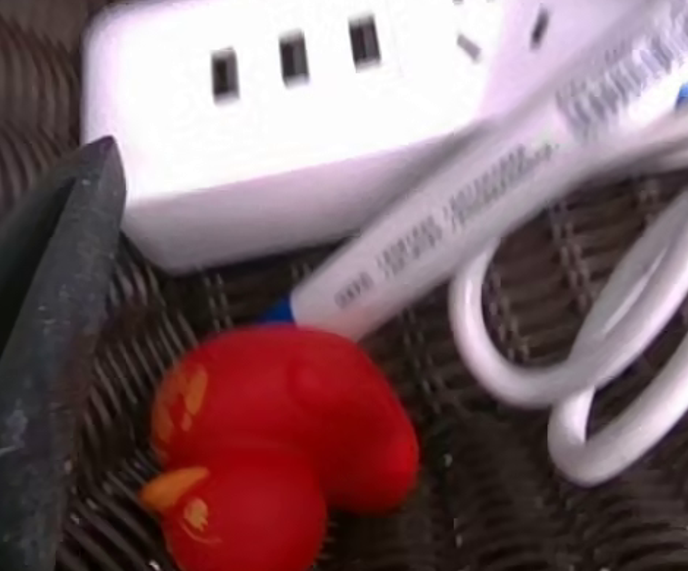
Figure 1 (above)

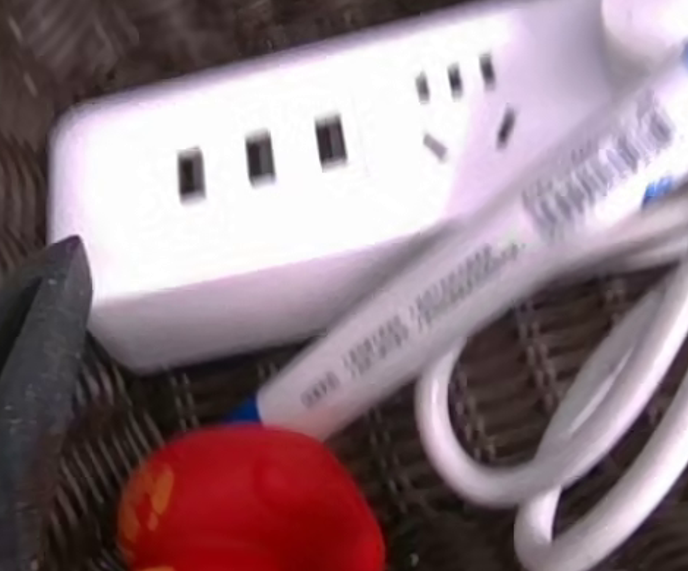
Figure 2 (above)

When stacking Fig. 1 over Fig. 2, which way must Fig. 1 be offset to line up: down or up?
down
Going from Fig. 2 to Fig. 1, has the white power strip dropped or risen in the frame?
risen
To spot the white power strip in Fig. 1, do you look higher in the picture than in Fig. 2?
yes
